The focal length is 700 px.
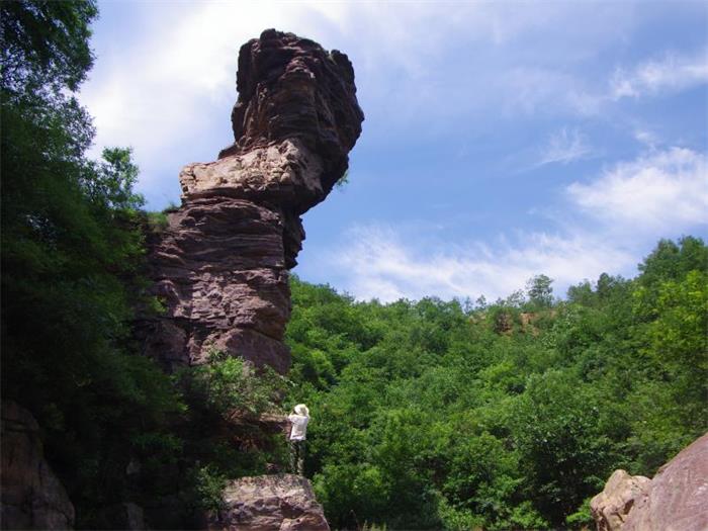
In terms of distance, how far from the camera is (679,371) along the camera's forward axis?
2158cm

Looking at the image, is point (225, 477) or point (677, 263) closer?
point (225, 477)

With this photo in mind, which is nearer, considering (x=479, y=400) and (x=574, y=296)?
(x=479, y=400)

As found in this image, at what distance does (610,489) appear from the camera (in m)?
15.7

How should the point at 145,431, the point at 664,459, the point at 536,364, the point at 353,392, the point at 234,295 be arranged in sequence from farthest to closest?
the point at 536,364
the point at 353,392
the point at 664,459
the point at 234,295
the point at 145,431

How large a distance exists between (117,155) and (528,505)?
50.6 feet

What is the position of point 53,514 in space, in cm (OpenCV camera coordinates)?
(-407, 336, 941)

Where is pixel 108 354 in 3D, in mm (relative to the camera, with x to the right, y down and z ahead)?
(-3667, 1331, 10406)

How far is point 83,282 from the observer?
1079cm

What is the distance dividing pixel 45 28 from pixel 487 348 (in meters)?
37.8

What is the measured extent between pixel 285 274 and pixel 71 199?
7316mm

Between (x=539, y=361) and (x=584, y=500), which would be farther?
(x=539, y=361)

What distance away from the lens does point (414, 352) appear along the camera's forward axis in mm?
43688

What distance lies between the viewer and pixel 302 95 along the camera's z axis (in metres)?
18.7

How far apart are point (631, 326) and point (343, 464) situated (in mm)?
18000

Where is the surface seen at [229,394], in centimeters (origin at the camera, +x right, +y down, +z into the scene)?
(-259, 269, 1445)

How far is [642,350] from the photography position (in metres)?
25.3

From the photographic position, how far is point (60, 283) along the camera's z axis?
993 cm

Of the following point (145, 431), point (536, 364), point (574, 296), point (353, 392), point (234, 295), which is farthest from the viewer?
point (574, 296)

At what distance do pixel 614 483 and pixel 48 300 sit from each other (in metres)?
12.6

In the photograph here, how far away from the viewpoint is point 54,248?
10695 millimetres

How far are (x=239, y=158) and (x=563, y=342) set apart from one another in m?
27.6

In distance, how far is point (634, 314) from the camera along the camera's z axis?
3222 centimetres
